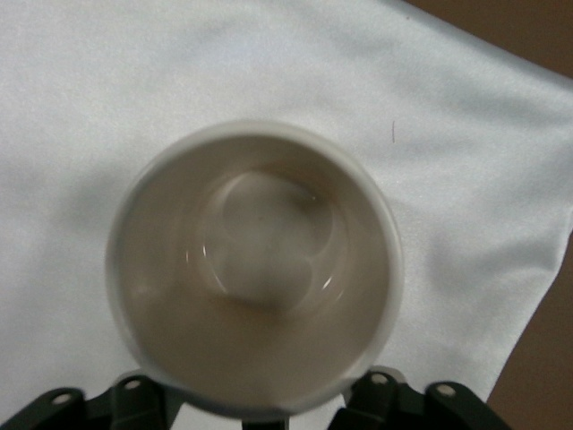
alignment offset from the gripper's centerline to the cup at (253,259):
7 millimetres left / 35 millimetres up
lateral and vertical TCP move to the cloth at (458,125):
103 millimetres right / 105 millimetres up
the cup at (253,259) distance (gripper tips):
41 millimetres
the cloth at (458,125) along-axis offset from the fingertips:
33 millimetres
